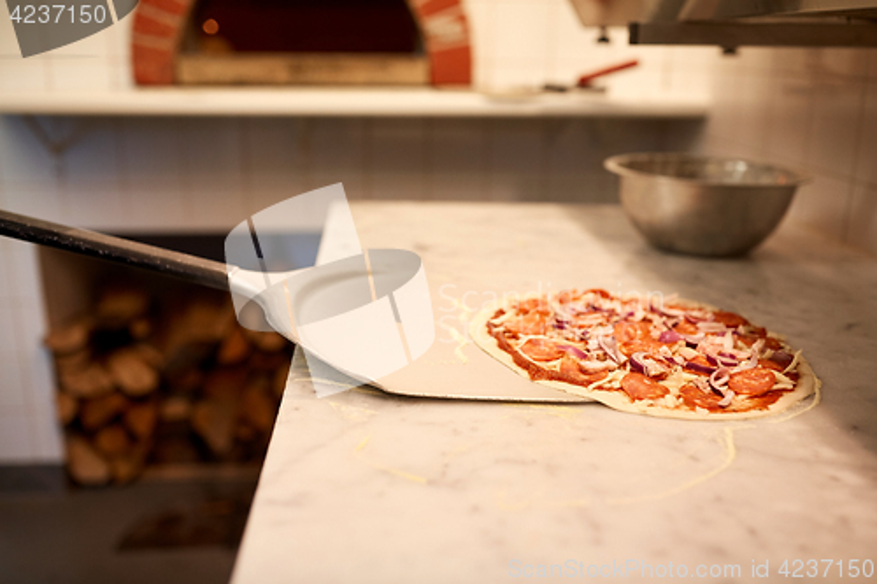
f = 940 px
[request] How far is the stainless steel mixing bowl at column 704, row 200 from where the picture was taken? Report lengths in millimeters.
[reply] Approximately 1131 mm.
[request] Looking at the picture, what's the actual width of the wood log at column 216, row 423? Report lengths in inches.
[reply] About 3.4 in, judging by the image.
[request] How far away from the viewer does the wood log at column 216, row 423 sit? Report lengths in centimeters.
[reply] 187.7 cm, roughly.
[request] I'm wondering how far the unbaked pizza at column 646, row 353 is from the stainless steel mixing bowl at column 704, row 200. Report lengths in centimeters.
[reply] They're about 29.6 cm apart.
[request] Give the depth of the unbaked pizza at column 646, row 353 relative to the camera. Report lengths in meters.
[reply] I'd estimate 0.917 m.
